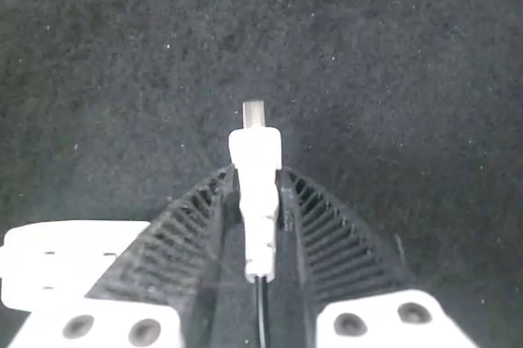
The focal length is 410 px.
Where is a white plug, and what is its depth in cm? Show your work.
Pixel: (255, 146)
Opposite edges: (255, 101), (255, 277)
Apparent size = 277 − 101 = 176 px
True size ≈ 5.3 cm
Distance from the camera = focal length × true size / apparent size = 410 × 5.3 / 176 = 12.3 cm
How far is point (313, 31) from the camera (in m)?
0.16
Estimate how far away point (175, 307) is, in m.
0.08
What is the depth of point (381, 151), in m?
0.15
